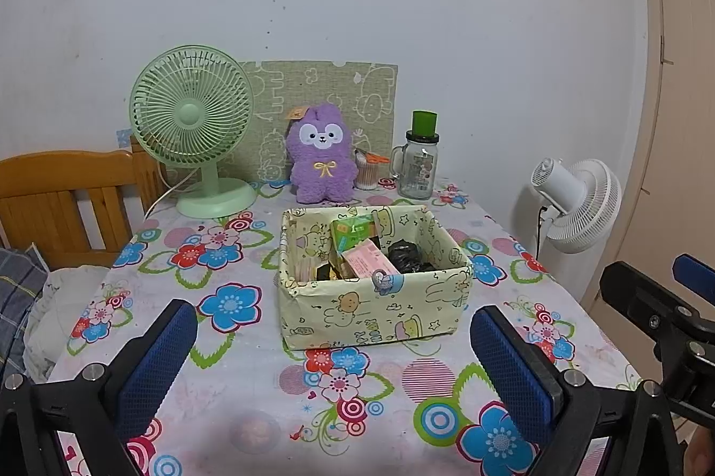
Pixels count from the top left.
The green desk fan at column 190, row 101 lies at a distance from the purple plush at column 318, row 140 of about 28 cm.
In this photo, of the pale yellow cartoon-print fabric box and the purple plush, the more distant one is the purple plush.
Width-wise, the purple plush comes in at 12 cm.
In this image, the depth of the green desk fan is roughly 47 cm.
